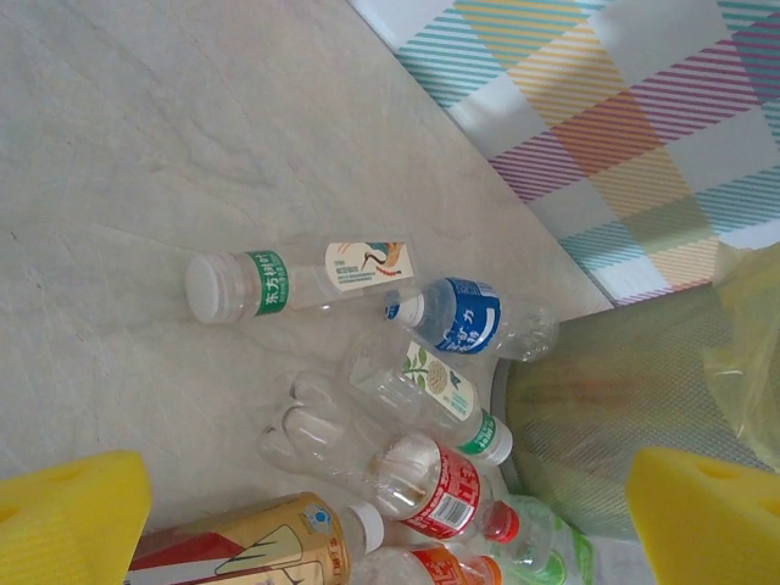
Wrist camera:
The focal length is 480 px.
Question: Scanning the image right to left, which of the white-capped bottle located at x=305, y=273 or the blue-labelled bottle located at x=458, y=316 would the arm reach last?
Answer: The white-capped bottle

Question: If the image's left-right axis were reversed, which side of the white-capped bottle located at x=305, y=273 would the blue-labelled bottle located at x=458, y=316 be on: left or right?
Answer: Left

